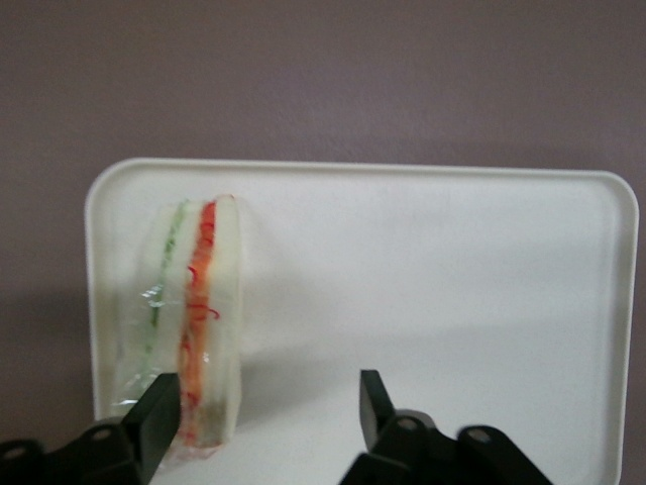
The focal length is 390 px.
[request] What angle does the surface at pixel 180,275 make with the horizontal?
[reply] approx. 40°
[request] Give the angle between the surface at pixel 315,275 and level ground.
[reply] approx. 1°
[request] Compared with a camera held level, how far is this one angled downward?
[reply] approx. 81°
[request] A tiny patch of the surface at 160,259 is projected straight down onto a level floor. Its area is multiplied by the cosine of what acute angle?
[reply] approx. 53°
